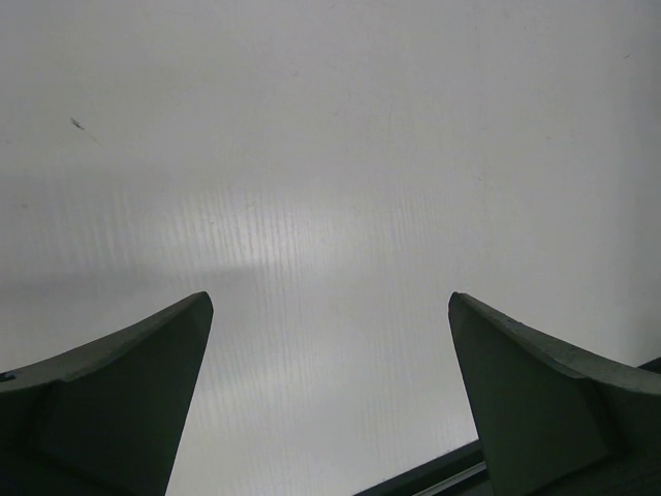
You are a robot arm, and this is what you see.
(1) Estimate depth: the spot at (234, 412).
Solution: 259 mm
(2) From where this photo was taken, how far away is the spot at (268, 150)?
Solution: 260 mm
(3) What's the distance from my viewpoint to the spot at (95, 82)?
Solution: 218 mm
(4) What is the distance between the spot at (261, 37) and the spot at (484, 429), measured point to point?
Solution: 252 mm
